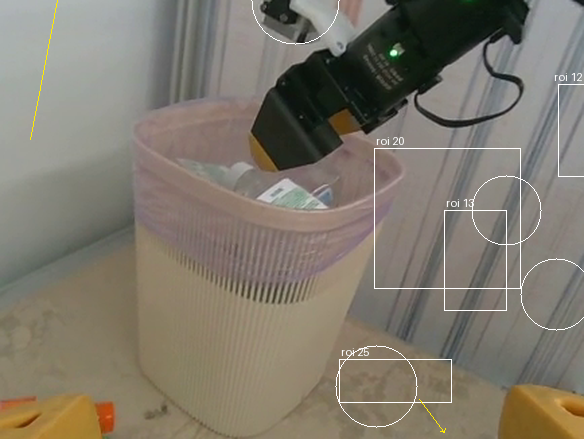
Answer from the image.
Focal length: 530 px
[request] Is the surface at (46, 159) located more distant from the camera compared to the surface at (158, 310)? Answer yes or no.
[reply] yes
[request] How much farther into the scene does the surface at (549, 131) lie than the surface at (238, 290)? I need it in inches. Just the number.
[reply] 7.5
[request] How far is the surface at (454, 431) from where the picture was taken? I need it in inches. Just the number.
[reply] 25.4
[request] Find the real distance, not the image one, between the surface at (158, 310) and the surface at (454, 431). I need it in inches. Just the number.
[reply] 15.4
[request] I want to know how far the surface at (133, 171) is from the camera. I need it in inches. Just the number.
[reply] 19.2
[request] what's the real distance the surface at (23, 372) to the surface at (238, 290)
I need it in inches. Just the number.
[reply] 12.3
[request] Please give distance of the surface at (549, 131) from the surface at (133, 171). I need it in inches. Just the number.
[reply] 20.0
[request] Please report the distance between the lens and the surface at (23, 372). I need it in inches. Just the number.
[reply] 23.6
